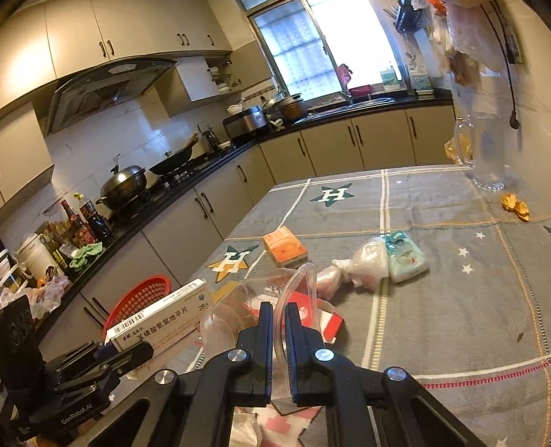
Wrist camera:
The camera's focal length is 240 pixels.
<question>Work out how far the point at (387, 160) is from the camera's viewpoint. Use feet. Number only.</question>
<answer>4.6</answer>
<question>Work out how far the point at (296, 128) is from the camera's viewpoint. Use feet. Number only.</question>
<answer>5.1</answer>
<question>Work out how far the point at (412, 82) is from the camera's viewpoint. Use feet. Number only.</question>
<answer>4.3</answer>
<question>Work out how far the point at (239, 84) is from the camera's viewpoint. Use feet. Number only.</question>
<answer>6.6</answer>
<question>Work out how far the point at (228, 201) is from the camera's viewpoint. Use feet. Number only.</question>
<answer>4.6</answer>
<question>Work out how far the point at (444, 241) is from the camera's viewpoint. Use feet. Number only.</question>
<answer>0.9</answer>
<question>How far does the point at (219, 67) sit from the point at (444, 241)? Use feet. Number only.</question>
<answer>7.9</answer>
